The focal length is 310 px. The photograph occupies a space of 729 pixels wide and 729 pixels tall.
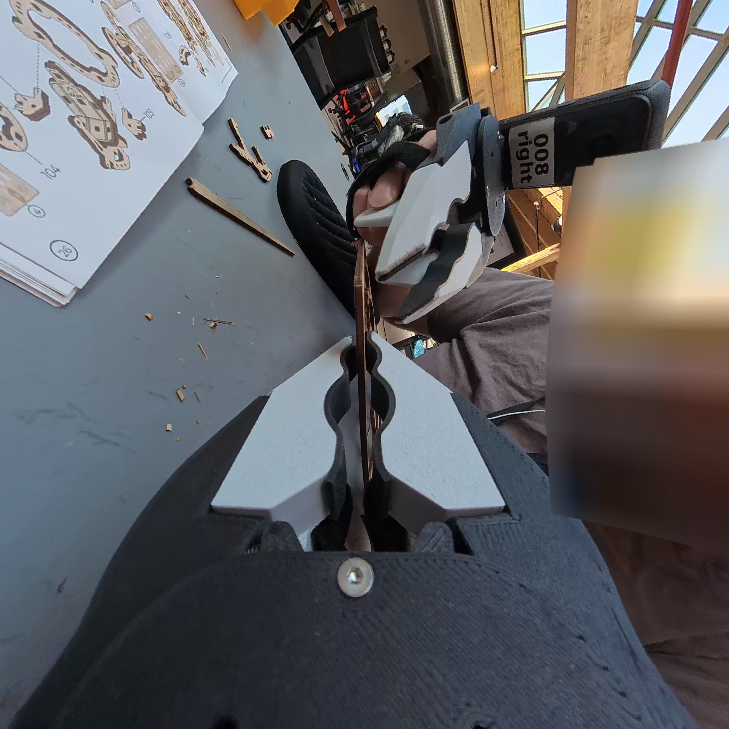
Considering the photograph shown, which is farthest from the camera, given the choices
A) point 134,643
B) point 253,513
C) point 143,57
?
point 143,57

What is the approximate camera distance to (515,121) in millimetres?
202

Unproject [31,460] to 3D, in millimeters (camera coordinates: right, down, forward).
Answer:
(-81, 23, 75)

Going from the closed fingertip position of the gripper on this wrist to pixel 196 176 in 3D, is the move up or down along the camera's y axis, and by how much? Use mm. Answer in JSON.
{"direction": "up", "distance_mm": 90}

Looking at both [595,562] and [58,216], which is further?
[58,216]

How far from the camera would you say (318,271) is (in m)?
0.287

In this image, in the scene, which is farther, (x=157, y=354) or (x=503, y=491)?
(x=157, y=354)

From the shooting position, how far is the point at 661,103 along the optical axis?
0.501 ft

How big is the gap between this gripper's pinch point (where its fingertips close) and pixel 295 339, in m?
0.074

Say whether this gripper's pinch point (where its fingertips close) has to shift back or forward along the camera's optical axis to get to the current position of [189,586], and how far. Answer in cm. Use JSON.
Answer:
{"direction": "back", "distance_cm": 10.3}

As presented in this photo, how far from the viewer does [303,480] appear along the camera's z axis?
0.070 metres

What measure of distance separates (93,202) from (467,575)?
0.150 meters

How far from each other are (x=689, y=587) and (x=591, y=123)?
1.114ft

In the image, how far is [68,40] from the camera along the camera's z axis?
0.106m

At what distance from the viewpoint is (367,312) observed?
0.142m

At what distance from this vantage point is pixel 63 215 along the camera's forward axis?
0.311 feet

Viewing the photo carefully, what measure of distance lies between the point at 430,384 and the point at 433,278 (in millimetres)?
90

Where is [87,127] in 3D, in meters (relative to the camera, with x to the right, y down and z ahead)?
(-0.097, -0.083, 0.107)

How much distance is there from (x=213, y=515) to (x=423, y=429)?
2.09 inches

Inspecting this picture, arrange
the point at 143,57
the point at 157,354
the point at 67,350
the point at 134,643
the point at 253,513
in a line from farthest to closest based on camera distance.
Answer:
1. the point at 143,57
2. the point at 157,354
3. the point at 67,350
4. the point at 253,513
5. the point at 134,643

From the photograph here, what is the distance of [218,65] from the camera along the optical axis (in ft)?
0.766

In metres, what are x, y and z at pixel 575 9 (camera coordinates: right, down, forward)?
(2.095, -3.534, 3.043)

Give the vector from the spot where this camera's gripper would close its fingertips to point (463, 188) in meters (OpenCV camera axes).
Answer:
(0.056, -0.084, 0.019)

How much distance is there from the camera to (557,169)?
199 mm

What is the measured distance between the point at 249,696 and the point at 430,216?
0.160m

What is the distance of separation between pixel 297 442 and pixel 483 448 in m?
0.048

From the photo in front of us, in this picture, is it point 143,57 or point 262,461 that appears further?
point 143,57
